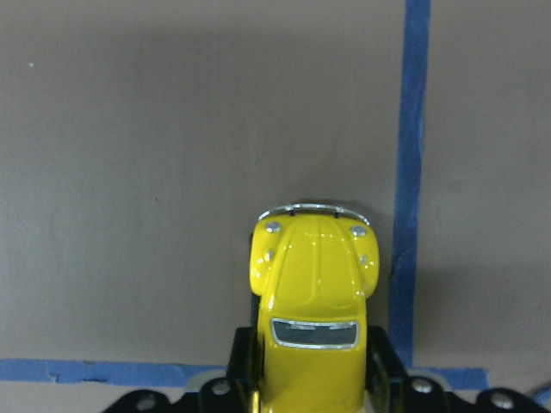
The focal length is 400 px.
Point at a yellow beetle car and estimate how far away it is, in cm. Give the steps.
Position in the image: (314, 251)
Edge pixels: (258, 308), (366, 308)
Size in pixels = 366 - 258 = 108 px
Physical size: about 3.8 cm
Distance from the camera = focal length * physical size / size in pixels = 400 * 3.8 / 108 = 14.1 cm
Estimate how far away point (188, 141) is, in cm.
16.6
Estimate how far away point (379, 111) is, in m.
0.166
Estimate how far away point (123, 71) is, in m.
0.164
